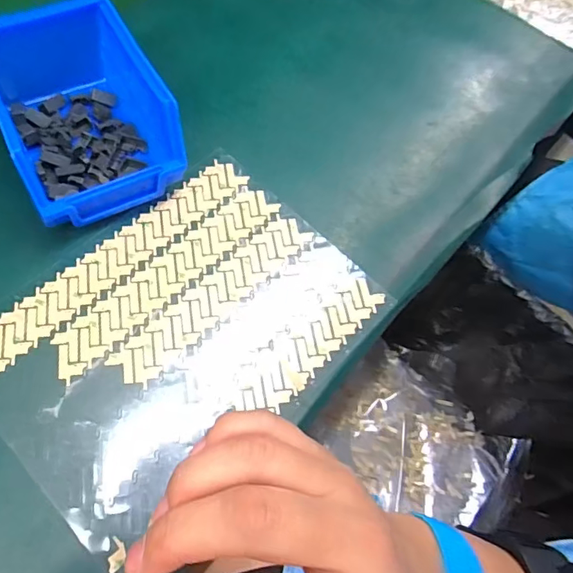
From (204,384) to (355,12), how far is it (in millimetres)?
400

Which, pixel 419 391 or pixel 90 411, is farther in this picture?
pixel 419 391

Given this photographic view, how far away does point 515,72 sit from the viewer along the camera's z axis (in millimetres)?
512

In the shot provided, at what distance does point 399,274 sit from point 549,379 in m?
0.347

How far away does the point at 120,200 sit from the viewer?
0.326 meters

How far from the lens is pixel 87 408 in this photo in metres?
0.284

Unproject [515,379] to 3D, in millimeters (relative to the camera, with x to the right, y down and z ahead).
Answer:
(272, 114, 663)

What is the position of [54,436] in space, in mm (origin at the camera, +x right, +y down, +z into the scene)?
(-137, 89, 273)

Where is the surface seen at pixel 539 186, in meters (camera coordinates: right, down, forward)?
(0.333, -0.137, 0.732)

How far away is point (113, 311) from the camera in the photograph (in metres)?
0.313

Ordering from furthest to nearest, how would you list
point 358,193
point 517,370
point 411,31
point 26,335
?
point 517,370
point 411,31
point 358,193
point 26,335

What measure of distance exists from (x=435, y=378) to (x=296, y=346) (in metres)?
0.502

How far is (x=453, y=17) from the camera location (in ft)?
1.730

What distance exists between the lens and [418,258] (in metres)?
0.383

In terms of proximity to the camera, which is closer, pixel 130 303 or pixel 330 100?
pixel 130 303

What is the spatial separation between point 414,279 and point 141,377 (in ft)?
0.673

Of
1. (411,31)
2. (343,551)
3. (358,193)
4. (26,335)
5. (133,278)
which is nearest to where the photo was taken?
(343,551)

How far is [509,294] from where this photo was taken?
598mm

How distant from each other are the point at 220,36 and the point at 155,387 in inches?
12.75

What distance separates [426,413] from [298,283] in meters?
0.478

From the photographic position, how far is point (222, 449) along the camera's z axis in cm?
16.3

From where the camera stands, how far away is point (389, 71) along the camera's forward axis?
0.463 metres

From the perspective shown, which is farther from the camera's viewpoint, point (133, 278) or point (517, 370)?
point (517, 370)
